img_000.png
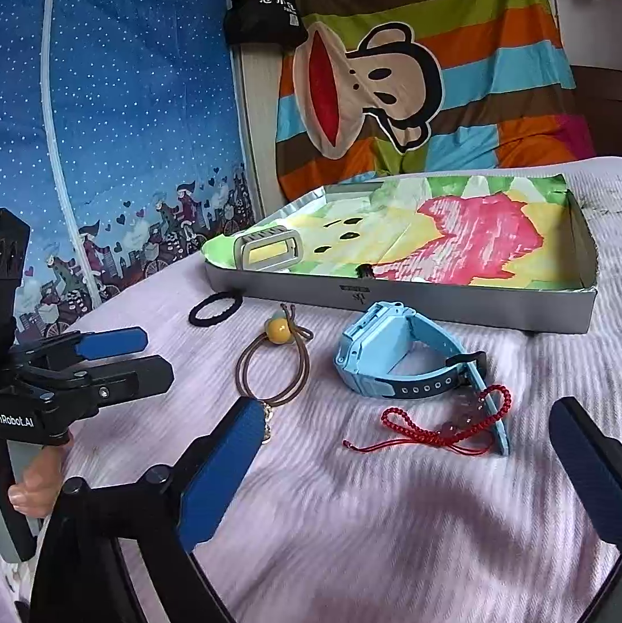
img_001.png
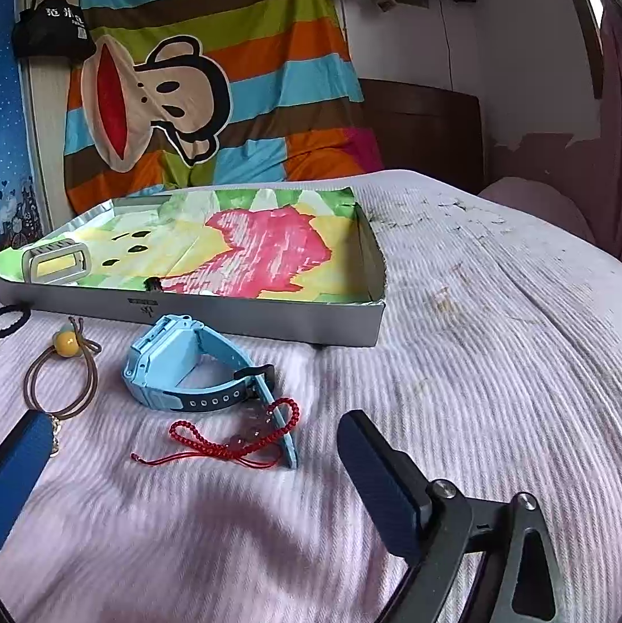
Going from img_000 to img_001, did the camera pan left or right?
Right.
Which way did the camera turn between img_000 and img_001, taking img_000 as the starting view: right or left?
Right.
